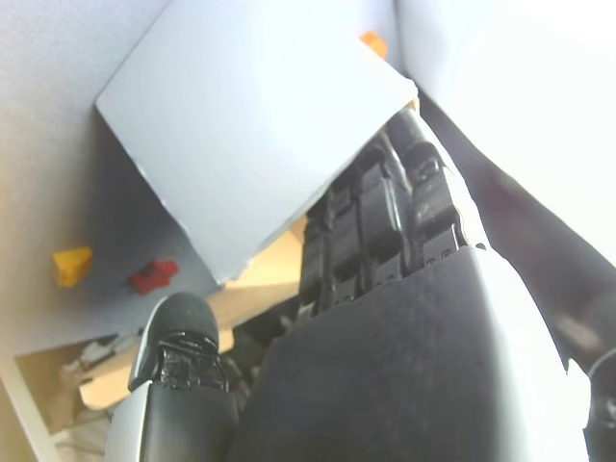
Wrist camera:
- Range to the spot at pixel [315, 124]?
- Somewhere near 6.2 inches.
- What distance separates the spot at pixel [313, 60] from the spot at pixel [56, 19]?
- About 5.7 inches apart.
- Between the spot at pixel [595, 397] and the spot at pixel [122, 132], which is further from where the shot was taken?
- The spot at pixel [595, 397] is the farther one.
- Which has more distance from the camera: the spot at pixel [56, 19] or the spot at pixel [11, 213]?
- The spot at pixel [11, 213], I'd say.
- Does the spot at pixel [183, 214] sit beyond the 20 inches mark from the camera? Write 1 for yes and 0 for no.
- 0
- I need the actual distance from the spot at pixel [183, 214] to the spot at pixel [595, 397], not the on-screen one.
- That's roughly 19.8 inches.
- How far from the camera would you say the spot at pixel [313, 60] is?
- It's roughly 6.3 inches from the lens.
